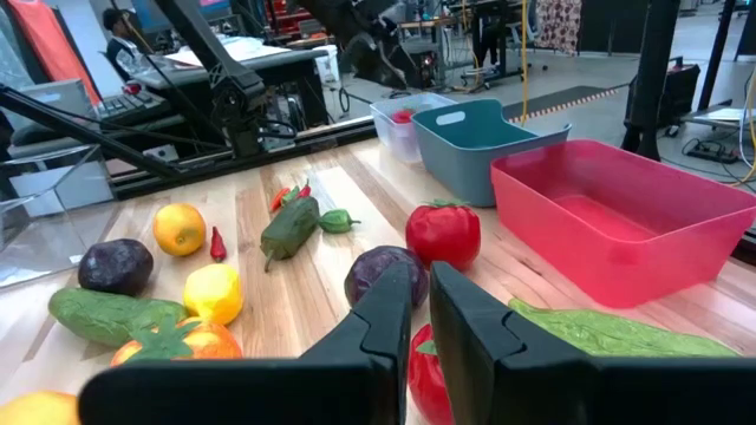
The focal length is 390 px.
Question: From the camera's view, to reach the orange-yellow tomato at pixel <210, 341>, which way must the red tomato at pixel <442, 231> travel horizontally?
Answer: left

Question: Starting at the red tomato at pixel <442, 231> in the picture, would you move down or up to reach the orange-yellow tomato at pixel <210, 341>?
Answer: down

Question: Would a 30 cm advance of the gripper leave its fingertips short of the spot where they're even with the red tomato at pixel <442, 231>? Answer yes or no.
Answer: No.

